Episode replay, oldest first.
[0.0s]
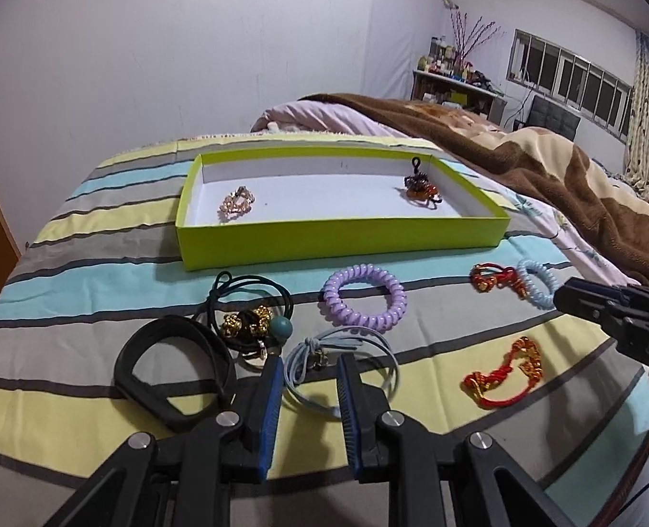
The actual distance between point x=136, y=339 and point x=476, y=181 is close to 43.7 cm.
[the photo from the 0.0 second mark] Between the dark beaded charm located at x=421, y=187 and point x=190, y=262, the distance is 23.1 cm.
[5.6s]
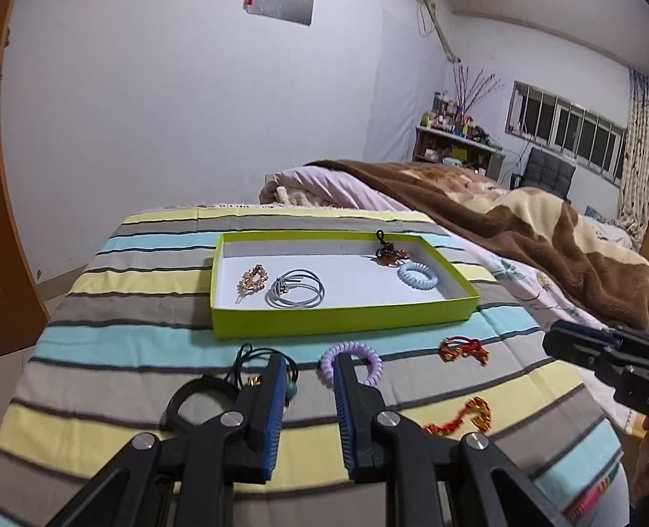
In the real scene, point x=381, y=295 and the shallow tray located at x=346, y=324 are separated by 8.1 cm, point to point.
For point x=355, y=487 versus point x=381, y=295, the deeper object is point x=381, y=295.
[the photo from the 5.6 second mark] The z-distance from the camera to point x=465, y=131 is 225.0 cm.
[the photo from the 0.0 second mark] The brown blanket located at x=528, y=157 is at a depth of 62.9 cm.
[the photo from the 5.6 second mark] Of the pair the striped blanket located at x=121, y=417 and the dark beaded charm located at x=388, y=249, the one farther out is the dark beaded charm.
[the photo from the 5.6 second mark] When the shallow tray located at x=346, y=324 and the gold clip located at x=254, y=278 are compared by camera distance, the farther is the gold clip.
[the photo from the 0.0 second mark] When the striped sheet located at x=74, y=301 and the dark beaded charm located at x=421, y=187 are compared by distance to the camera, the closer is the striped sheet.
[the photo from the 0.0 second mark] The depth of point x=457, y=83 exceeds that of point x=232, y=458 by 178.2 cm.
